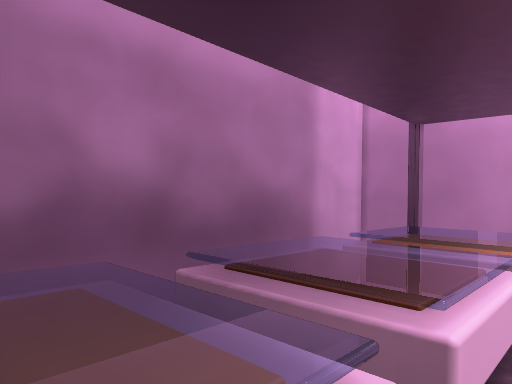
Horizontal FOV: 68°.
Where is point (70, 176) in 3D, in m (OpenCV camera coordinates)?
(-0.540, -0.045, 1.103)

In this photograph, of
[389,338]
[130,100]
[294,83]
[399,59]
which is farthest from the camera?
[294,83]

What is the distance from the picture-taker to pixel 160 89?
1320 millimetres

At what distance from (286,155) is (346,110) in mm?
646

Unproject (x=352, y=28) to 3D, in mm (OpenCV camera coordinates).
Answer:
(185, -314, 726)

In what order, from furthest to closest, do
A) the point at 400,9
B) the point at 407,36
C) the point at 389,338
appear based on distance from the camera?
the point at 407,36, the point at 400,9, the point at 389,338

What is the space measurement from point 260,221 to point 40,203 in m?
0.907

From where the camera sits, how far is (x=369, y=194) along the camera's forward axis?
7.714ft

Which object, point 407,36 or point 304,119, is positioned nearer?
point 407,36

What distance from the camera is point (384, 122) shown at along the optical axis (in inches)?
90.32

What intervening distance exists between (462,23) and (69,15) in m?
1.024

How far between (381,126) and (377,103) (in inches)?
42.12

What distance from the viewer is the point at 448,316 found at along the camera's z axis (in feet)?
1.461

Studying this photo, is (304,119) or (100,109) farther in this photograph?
(304,119)

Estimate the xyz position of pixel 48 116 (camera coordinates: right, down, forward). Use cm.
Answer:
(-58.0, -21.1, 105.8)

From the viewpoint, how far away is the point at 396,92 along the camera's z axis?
1.160 meters

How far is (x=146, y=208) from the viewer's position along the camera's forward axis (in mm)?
1284

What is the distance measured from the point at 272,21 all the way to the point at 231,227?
3.263ft

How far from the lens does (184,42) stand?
1393mm

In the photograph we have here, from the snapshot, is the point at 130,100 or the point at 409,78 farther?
the point at 130,100

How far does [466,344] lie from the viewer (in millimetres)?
395

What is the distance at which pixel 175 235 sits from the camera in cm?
137.0

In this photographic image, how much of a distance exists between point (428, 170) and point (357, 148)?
1.428ft
